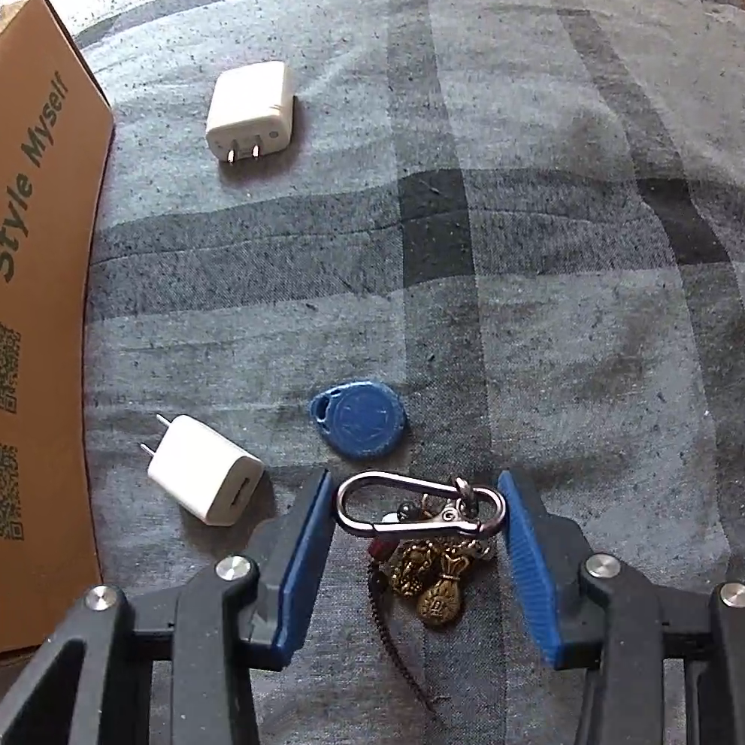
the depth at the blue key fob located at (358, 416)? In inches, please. ~6.2 in
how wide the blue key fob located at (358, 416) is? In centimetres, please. ~3.0 cm
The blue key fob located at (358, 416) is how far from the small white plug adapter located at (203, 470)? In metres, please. ~0.056 m
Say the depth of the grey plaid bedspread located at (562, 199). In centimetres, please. ~18.4 cm
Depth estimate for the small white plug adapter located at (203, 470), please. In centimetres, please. ~13.5 cm
